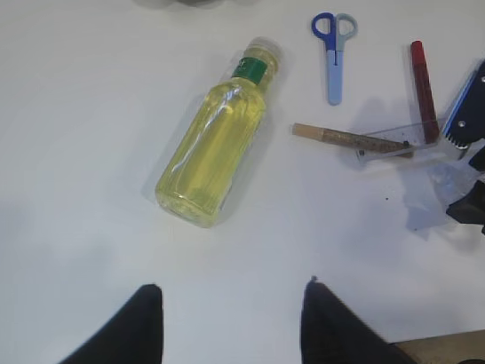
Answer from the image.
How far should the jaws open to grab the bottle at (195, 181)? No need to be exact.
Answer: 6 cm
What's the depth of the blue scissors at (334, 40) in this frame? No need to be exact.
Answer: 51 cm
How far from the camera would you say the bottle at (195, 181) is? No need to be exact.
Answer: 39 cm
